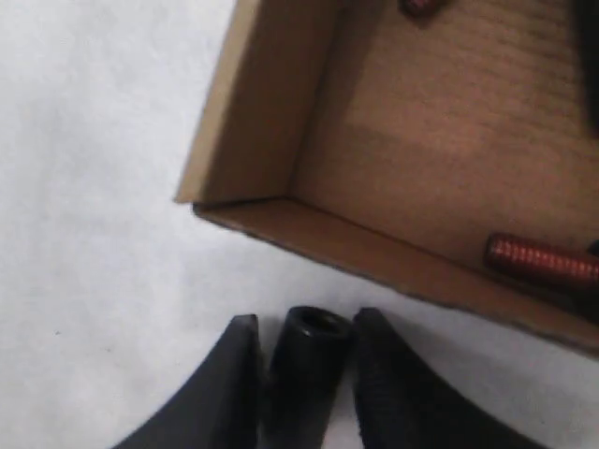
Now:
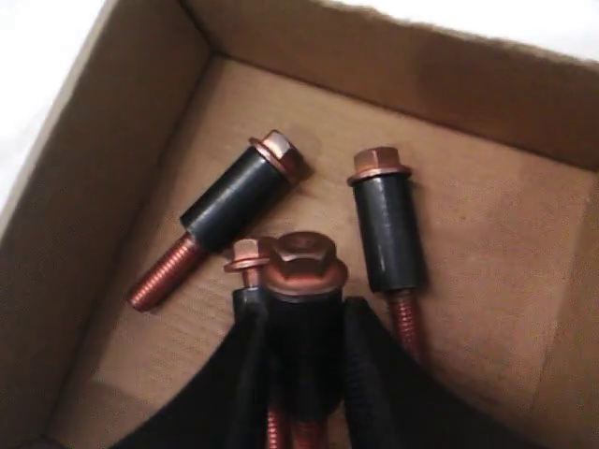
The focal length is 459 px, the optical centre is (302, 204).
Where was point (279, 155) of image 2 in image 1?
out of view
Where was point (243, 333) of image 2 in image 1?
on the gripper
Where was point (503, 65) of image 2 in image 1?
out of view
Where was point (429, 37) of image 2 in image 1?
out of view
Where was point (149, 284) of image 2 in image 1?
out of view
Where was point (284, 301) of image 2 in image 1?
moved
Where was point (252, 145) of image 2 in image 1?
out of view
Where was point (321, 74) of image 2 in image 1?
out of view
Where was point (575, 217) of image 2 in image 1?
out of view
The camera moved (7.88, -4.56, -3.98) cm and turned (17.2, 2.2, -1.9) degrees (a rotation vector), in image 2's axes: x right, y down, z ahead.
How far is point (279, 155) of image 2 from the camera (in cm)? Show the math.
Match in image 1: out of view, so can't triangulate
Estimated depth ≈ 14.2 cm
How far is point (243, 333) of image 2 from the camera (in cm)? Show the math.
Match in image 1: it moves with the camera, so can't triangulate
Estimated depth ≈ 10.1 cm
